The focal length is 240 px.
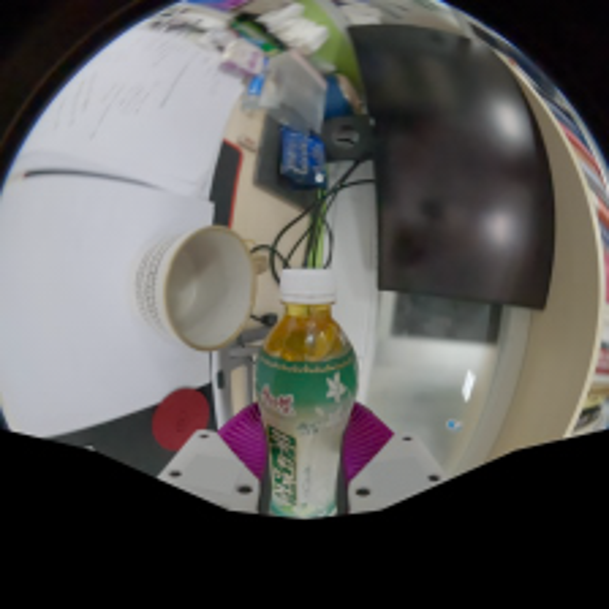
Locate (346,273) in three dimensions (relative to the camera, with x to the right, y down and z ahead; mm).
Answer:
(77, -57, 439)

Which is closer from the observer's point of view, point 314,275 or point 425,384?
point 314,275

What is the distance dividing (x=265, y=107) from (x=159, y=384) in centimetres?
37.4

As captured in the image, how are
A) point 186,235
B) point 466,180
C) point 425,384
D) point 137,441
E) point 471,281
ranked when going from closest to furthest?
point 186,235 < point 137,441 < point 466,180 < point 471,281 < point 425,384

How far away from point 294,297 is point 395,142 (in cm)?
32.5

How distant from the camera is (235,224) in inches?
11.14

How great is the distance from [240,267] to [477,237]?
32.1 cm

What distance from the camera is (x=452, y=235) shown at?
288mm

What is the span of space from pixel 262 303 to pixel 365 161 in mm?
338

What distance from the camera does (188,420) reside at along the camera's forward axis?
8.89 inches

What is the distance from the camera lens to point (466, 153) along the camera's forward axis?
227 mm

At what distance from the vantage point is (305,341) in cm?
10.2

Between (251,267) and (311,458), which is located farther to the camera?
(251,267)

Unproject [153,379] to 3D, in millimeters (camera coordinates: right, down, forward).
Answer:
(-146, 73, 187)

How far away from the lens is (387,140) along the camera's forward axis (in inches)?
11.02

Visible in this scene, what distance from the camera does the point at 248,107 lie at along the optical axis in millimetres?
240

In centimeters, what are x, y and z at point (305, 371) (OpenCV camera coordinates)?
(0.0, 2.8, 9.7)

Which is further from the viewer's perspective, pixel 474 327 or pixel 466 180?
pixel 474 327

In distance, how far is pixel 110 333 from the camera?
145mm

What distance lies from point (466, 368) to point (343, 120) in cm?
52.2

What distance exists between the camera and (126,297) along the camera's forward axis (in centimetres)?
15.9

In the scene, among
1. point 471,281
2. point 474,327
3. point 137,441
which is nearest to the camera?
point 137,441

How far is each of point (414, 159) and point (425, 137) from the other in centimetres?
4.4
